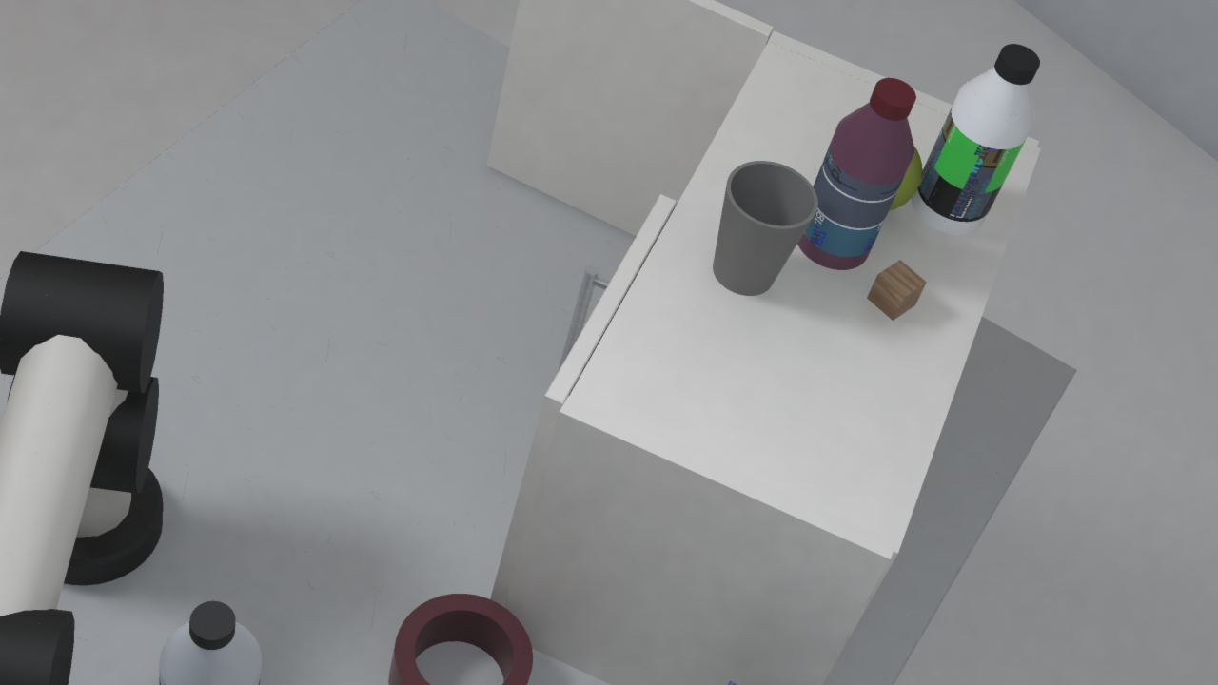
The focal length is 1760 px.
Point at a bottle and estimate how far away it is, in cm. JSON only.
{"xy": [978, 144], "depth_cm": 131.2}
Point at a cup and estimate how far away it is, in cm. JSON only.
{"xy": [755, 242], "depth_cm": 124.4}
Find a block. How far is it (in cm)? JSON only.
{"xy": [896, 289], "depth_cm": 129.3}
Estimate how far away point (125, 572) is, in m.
1.374
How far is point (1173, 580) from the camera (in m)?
2.570
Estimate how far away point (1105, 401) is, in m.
2.774
